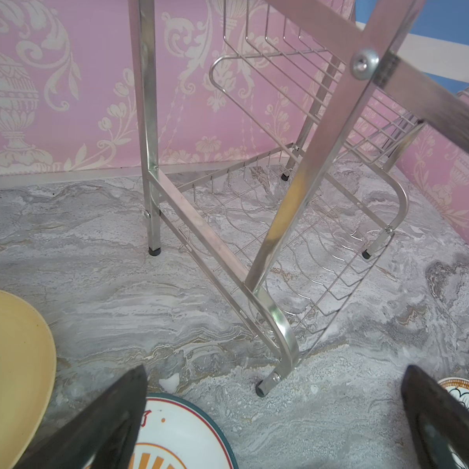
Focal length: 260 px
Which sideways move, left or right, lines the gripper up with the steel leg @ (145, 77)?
left
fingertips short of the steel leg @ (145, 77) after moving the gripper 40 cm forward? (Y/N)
N
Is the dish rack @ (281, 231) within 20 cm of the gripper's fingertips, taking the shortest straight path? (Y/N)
Y
